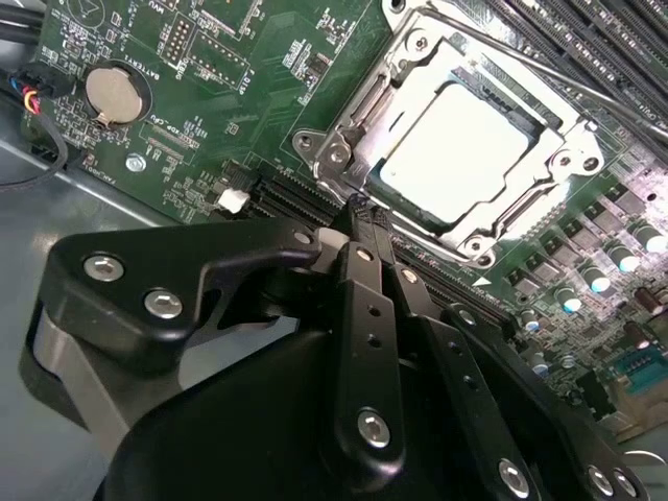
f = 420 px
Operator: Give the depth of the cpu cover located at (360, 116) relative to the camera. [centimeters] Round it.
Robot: about 14 centimeters
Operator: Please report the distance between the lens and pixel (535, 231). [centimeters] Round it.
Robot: about 17 centimeters
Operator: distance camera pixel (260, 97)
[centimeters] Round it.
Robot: about 15 centimeters
